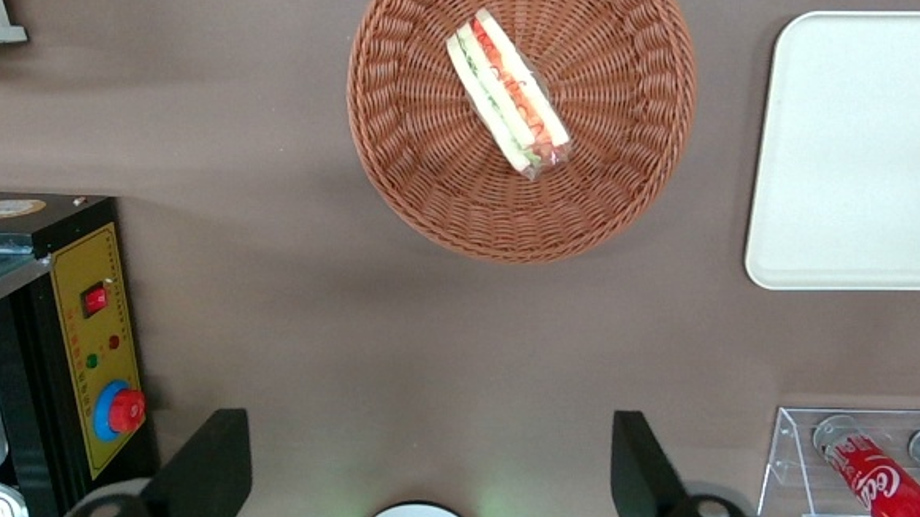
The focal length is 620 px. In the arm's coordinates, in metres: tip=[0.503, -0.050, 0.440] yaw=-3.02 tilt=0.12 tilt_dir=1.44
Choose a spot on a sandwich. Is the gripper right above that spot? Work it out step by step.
Sandwich: at (509, 92)
Where the gripper would land: (479, 149)
Offset right in the picture ≈ 0.026 m
Offset up in the picture ≈ 0.058 m
Picture right, in the arm's axes = (cos(yaw), sin(yaw)) = (cos(-3.02), sin(-3.02)) = (-0.993, -0.121)
Picture up, in the arm's axes = (-sin(yaw), cos(yaw)) = (0.121, -0.993)
Move = offset right × picture right + offset up × picture up = 0.026 × (-0.993, -0.121) + 0.058 × (0.121, -0.993) = (-0.019, -0.061) m
Target = tip + move = (0.503, -0.050) + (-0.019, -0.061) = (0.484, -0.111) m
Distance to move = √((-0.019)² + (-0.061)²) = 0.064 m
Lined up (within 0.02 m)? 0.064 ≥ 0.02, so no
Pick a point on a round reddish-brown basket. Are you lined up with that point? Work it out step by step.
Round reddish-brown basket: at (414, 135)
Where the gripper would land: (479, 149)
Offset right in the picture ≈ -0.060 m
Offset up in the picture ≈ 0.013 m
Picture right, in the arm's axes = (cos(yaw), sin(yaw)) = (cos(-3.02), sin(-3.02)) = (-0.993, -0.121)
Picture up, in the arm's axes = (-sin(yaw), cos(yaw)) = (0.121, -0.993)
Move = offset right × picture right + offset up × picture up = -0.060 × (-0.993, -0.121) + 0.013 × (0.121, -0.993) = (0.061, -0.006) m
Target = tip + move = (0.503, -0.050) + (0.061, -0.006) = (0.564, -0.056) m
Distance to move = √(0.061² + (-0.006)²) = 0.061 m
Lined up (within 0.02 m)? 0.061 ≥ 0.02, so no
